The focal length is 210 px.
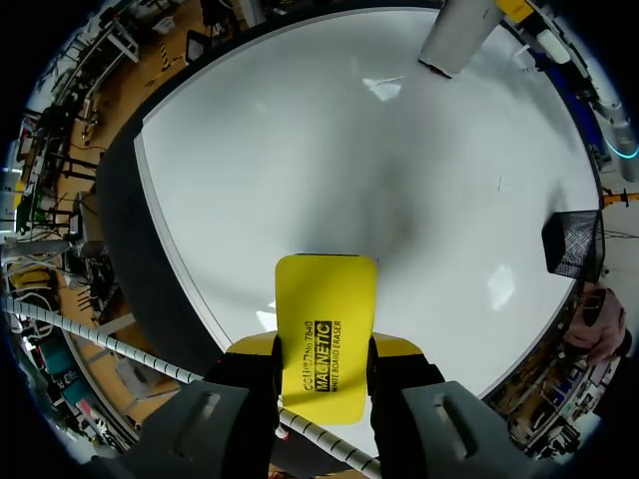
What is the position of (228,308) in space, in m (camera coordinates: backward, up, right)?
(-0.176, -0.060, -0.090)

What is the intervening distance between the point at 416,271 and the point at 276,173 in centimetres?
15.0

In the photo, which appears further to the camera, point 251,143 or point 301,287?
point 251,143

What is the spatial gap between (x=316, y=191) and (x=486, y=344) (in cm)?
26.3

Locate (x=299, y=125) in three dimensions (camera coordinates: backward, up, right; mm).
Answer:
(-168, 108, -23)

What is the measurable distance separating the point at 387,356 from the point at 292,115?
199 millimetres

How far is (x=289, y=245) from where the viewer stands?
0.173 m

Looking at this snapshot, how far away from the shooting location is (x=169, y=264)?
0.175m

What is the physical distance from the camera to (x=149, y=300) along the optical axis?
0.178 meters

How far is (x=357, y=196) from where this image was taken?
0.560ft

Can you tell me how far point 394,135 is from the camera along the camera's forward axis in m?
0.168

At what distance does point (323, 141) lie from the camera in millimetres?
169

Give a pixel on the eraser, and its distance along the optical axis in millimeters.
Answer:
[324, 319], 95 millimeters

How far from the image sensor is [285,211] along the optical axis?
17.2 cm

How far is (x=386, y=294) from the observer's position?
6.86 inches

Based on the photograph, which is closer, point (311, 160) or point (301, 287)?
point (301, 287)

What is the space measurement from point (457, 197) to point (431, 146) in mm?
55
